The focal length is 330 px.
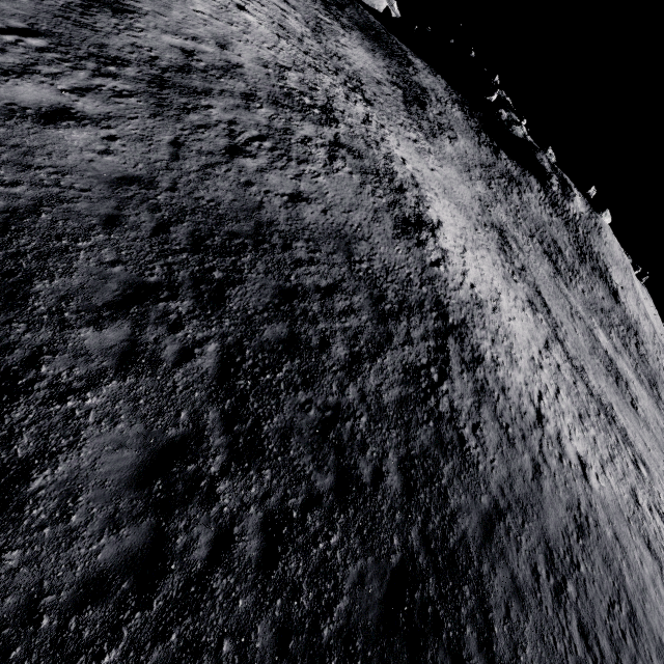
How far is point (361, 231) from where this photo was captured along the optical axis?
15.7 m

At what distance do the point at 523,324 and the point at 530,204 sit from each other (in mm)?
45443

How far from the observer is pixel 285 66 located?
2156cm

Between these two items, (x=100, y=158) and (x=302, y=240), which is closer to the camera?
(x=100, y=158)

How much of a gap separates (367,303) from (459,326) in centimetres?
586

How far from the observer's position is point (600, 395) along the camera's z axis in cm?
2725

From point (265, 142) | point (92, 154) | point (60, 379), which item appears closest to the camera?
point (60, 379)

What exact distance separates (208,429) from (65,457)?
8.13 ft

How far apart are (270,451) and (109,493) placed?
3146 millimetres

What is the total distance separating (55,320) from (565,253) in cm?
6712

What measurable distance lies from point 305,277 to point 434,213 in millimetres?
17105

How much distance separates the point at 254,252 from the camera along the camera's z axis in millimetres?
11117

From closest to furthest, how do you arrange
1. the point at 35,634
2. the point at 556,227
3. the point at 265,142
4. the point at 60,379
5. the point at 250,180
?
the point at 35,634
the point at 60,379
the point at 250,180
the point at 265,142
the point at 556,227

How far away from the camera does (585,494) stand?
14.2 meters

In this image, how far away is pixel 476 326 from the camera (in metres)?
17.4

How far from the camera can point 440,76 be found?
70.9 metres

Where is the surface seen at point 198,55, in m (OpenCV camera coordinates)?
(-6.27, -13.00, 15.61)

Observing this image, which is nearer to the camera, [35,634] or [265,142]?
[35,634]

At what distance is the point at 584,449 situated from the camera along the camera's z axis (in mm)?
17172

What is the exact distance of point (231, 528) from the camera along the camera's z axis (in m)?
6.59

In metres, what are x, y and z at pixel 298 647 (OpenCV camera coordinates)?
(-0.62, 5.77, 6.06)

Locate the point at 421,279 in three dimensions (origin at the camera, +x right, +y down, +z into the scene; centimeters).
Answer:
(449, -262, 1662)

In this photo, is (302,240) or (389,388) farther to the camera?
(302,240)
